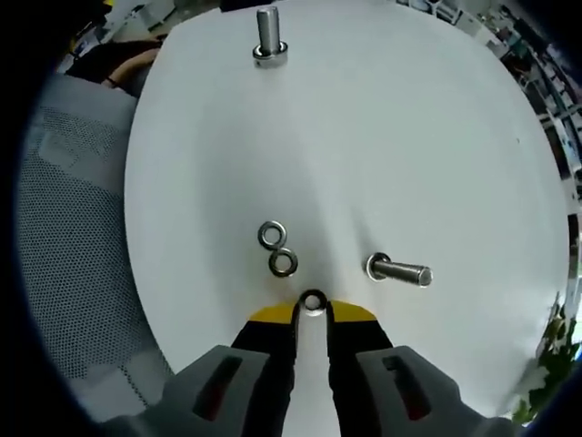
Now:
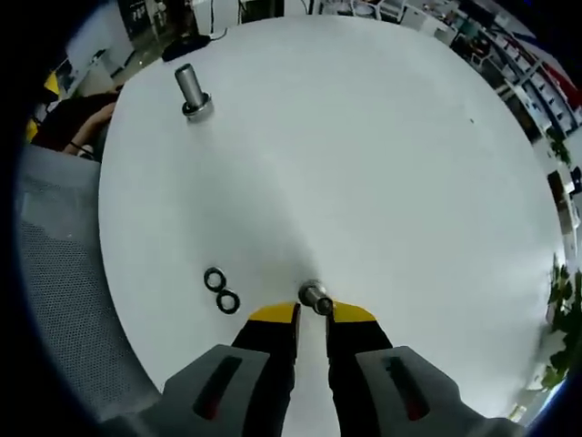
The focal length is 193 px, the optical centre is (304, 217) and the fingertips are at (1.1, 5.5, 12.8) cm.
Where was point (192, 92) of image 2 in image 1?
[270, 36]
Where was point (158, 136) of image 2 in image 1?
[217, 76]
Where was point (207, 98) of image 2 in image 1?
[283, 47]
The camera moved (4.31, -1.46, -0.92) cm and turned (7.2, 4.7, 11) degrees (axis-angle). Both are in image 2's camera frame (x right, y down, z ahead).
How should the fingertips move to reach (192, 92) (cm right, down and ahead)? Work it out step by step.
In image 1: (270, 36)
Lens distortion: too large to triangulate
Depth by eye ≈ 13.9 cm
Right of the camera ≈ -11.3 cm
Down from the camera ≈ -12.6 cm
Offset = (right, down, depth) − fingertips = (-11.3, -12.6, 13.9) − (1.1, 5.5, 12.8) = (-12.4, -18.1, 1.1) cm
Is that point where the fingertips would close? no
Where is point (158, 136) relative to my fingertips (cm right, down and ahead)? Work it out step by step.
In image 1: (217, 76)
Lens distortion: too large to triangulate
Depth by eye ≈ 16.5 cm
Right of the camera ≈ -17.4 cm
Down from the camera ≈ -9.7 cm
Offset = (right, down, depth) − fingertips = (-17.4, -9.7, 16.5) − (1.1, 5.5, 12.8) = (-18.5, -15.2, 3.7) cm
Is that point where the fingertips would close? no
